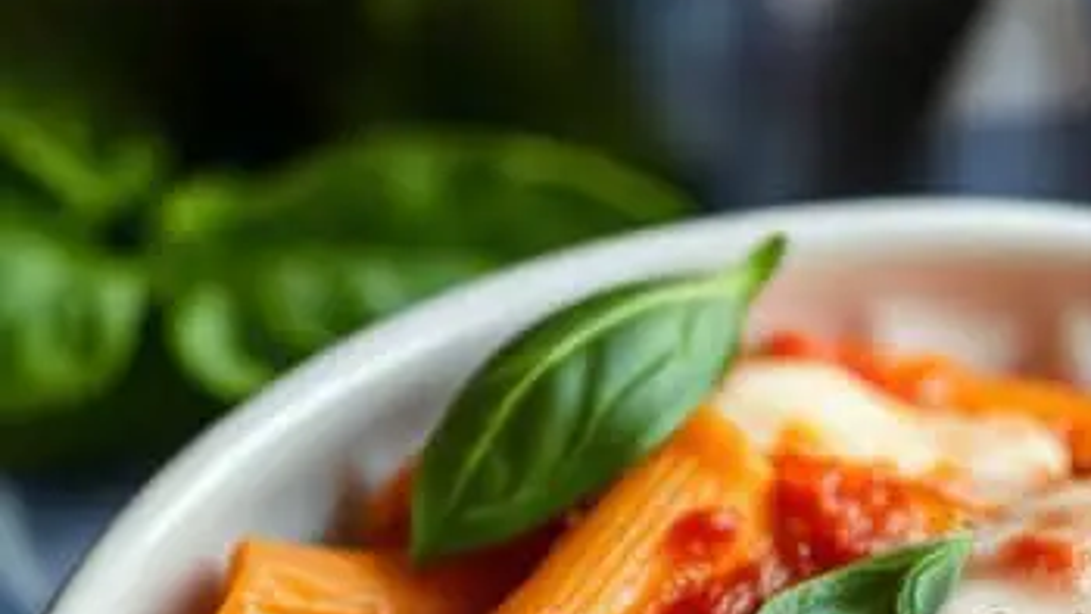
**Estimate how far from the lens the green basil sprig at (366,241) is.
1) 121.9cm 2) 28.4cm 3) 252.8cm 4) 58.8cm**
4

